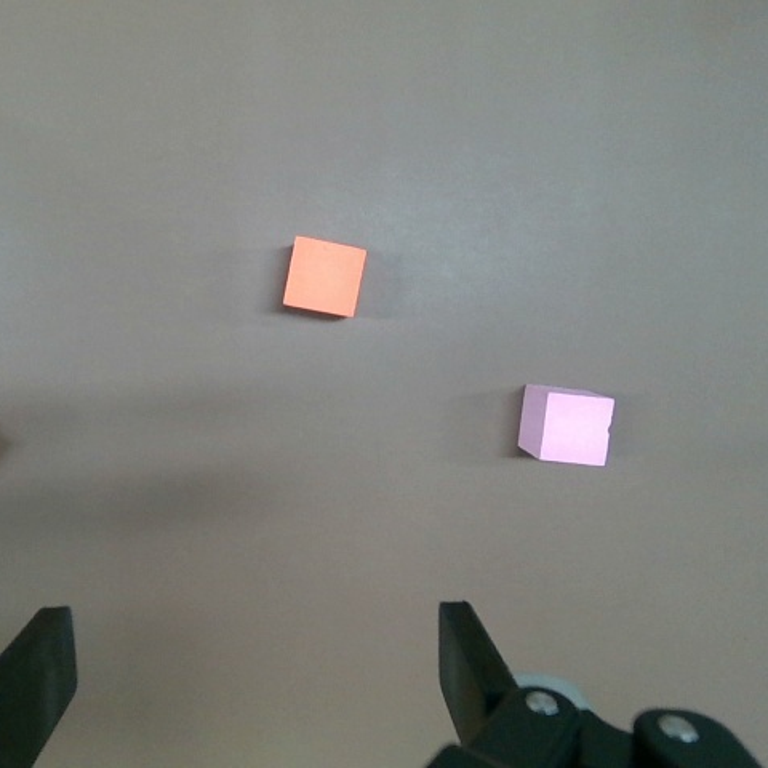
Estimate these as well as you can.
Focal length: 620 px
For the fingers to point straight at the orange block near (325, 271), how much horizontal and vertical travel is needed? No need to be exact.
4 centimeters to the right / 12 centimeters up
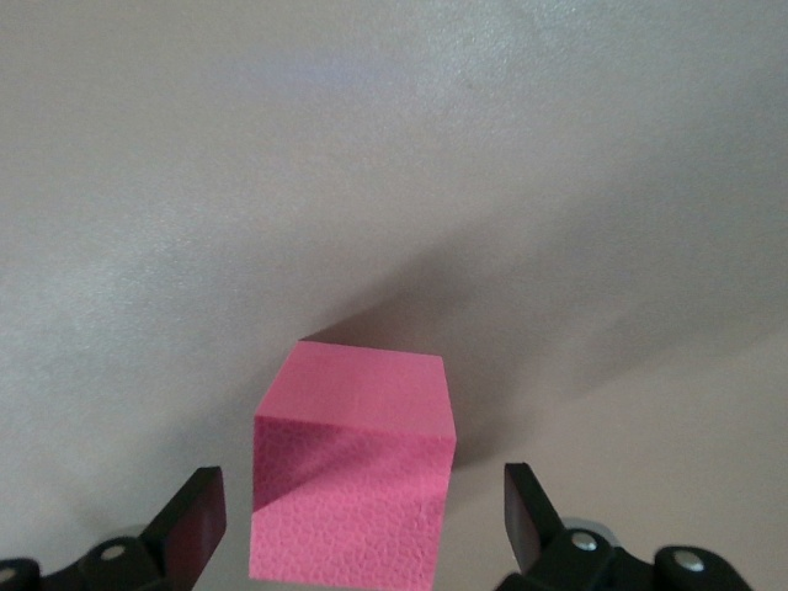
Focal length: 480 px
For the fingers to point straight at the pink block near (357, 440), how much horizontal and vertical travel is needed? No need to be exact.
0 centimeters to the left / 2 centimeters up
